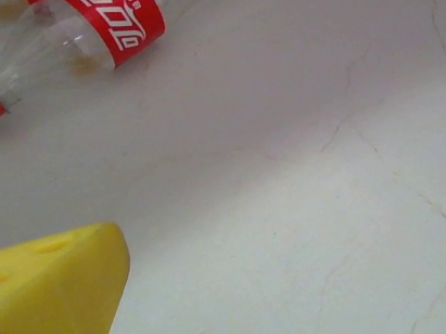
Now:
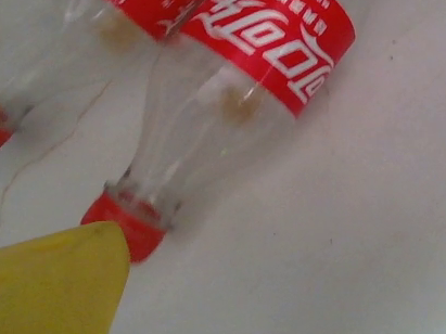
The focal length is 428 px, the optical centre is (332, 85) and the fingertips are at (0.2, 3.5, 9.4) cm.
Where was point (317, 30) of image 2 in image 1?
[134, 6]
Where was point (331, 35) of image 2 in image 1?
[143, 12]
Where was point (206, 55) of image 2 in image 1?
[60, 7]
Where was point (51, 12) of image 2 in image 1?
out of view
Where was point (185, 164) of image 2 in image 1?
[26, 73]
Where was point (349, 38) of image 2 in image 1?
[158, 20]
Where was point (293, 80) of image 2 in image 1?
[113, 29]
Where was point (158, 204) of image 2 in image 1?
[0, 96]
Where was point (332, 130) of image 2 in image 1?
[146, 88]
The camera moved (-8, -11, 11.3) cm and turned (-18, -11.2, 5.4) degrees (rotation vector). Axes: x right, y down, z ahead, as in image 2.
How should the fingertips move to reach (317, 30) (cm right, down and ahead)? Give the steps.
In image 1: (134, 6)
Lens distortion: small
Without the rotation = (134, 6) rotated by (18, 11.2, -5.4) degrees = (201, -118)
Disparity in y = -118 - 30 = -148 px
Pixels from centre = -118 - 85 = -203 px
Depth = (focal length · move down - pixels from centre · move ahead) / disparity = (428 · (-11) - (-203) · 11.3) / (-148) = (-4708 - (-2293.9)) / (-148) = -2414.1 / (-148) = 16.3 cm
Right of the camera = (x - centre x) · depth / focal length = (317 - 332) · 16.3 / 428 = -0.6 cm
Down from the camera = (y - centre y) · depth / focal length = (30 - 85) · 16.3 / 428 = -2.1 cm
Offset = (right, down, depth) - fingertips = (-0.6, -2.1, 16.3) - (0.2, 3.5, 9.4) = (-0.8, -5.6, 6.9) cm
Between the fingers? no
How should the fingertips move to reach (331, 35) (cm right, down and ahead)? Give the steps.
In image 1: (143, 12)
Lens distortion: small
Without the rotation = (143, 12) rotated by (18, 11.2, -5.4) degrees = (210, -113)
Disparity in y = -113 - 35 = -148 px
Pixels from centre = -113 - 85 = -198 px
Depth = (focal length · move down - pixels from centre · move ahead) / disparity = (428 · (-11) - (-198) · 11.3) / (-148) = (-4708 - (-2237.4)) / (-148) = -2470.6 / (-148) = 16.7 cm
Right of the camera = (x - centre x) · depth / focal length = (331 - 332) · 16.7 / 428 = 0.0 cm
Down from the camera = (y - centre y) · depth / focal length = (35 - 85) · 16.7 / 428 = -2.0 cm
Offset = (right, down, depth) - fingertips = (0.0, -2.0, 16.7) - (0.2, 3.5, 9.4) = (-0.2, -5.5, 7.3) cm
Between the fingers? no
